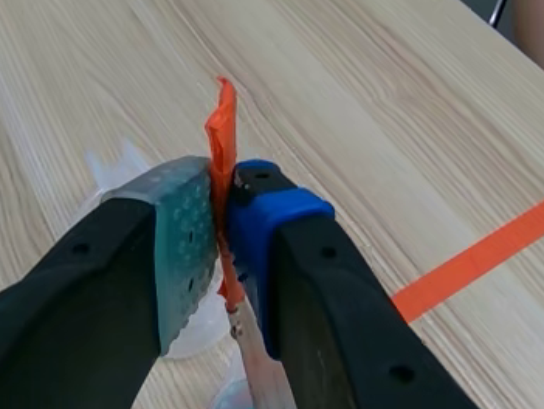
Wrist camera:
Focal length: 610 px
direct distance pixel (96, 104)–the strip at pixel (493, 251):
13 in
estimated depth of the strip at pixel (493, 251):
16 in
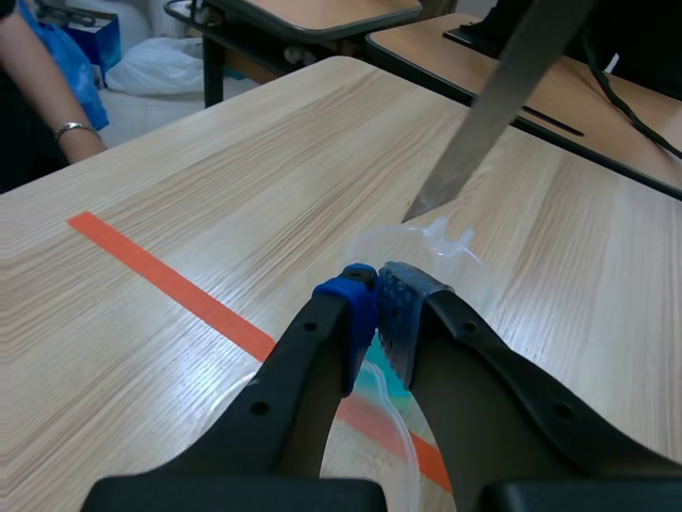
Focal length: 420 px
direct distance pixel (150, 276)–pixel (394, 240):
8 in
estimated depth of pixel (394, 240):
12 in
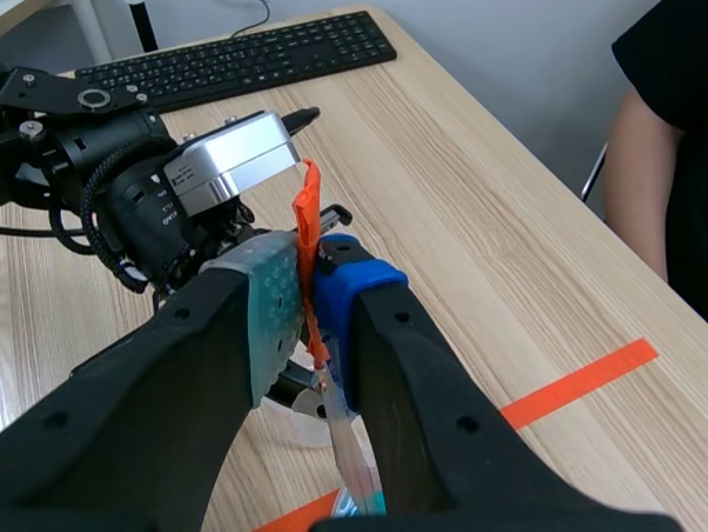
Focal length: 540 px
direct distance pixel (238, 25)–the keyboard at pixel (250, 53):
10 in
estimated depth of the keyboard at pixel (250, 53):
29 in
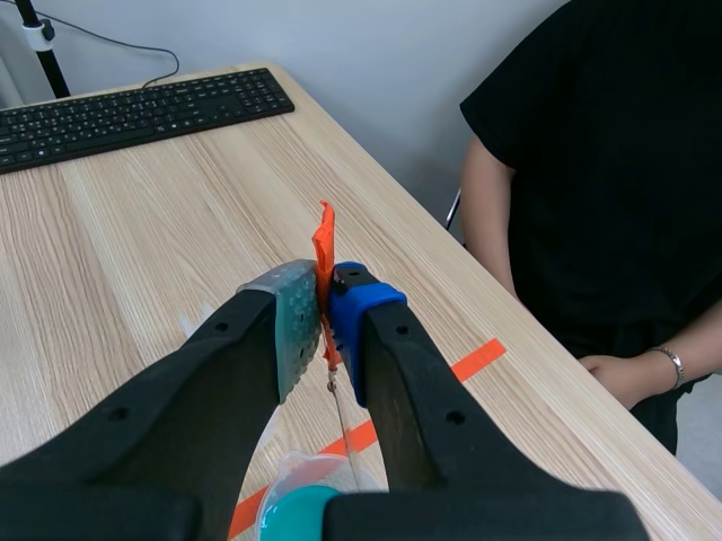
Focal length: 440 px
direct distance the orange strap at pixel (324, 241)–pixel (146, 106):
27 in
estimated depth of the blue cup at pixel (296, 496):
14 in
